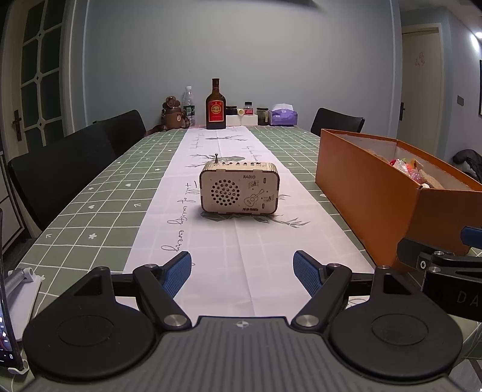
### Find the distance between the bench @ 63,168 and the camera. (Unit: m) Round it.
Approximately 0.39 m.

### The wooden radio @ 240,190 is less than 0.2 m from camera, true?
nope

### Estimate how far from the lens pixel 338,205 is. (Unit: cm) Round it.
36 cm, roughly.

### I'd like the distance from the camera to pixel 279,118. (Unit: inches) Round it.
The depth is 45 in.

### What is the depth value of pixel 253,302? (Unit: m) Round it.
Around 0.20 m.

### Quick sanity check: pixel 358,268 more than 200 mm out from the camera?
yep

